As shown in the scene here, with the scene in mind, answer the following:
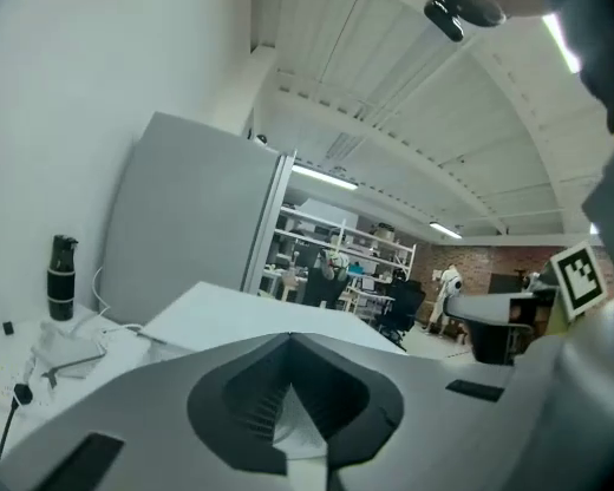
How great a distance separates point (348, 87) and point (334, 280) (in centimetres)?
214.9

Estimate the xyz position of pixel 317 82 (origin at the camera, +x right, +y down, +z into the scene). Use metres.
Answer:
(0.137, -1.759, 1.515)

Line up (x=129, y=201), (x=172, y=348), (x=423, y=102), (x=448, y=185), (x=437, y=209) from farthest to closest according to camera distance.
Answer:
1. (x=437, y=209)
2. (x=448, y=185)
3. (x=423, y=102)
4. (x=129, y=201)
5. (x=172, y=348)

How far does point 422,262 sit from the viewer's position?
5.288 m

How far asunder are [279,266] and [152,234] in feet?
9.316

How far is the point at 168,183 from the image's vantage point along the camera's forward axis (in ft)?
1.501

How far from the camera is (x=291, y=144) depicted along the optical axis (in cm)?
292.1

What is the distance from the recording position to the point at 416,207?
4.032m

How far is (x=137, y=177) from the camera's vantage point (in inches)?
16.15

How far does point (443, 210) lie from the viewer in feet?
12.095

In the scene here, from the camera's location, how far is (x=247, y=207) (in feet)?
1.862

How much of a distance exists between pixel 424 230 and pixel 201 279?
553.5cm

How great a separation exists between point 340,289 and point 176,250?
74.84 inches

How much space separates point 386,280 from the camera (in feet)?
12.448

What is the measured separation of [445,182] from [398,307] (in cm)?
220.9

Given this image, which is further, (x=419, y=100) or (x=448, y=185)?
(x=448, y=185)

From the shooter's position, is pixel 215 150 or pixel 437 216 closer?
pixel 215 150

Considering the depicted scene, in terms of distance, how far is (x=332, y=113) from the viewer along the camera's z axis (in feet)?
6.241

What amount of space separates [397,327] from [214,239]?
294.5 cm

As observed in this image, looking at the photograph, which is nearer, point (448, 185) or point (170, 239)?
point (170, 239)

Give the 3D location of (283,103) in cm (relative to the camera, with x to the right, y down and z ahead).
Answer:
(-25.2, -170.3, 177.7)

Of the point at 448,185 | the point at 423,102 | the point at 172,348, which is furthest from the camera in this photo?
the point at 448,185

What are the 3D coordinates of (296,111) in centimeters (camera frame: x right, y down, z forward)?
(-9.9, -160.5, 182.9)
